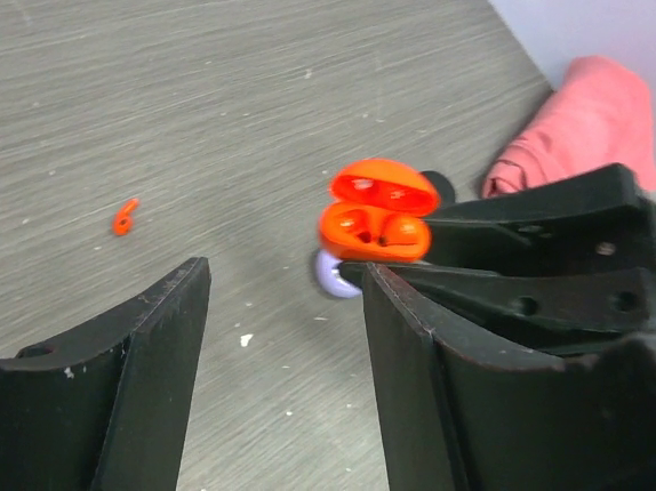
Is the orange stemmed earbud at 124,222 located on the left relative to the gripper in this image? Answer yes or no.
Yes
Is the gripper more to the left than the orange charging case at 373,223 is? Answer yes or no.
Yes
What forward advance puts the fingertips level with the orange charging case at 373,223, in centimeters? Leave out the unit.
4.1
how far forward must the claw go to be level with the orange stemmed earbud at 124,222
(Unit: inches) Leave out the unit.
5.1
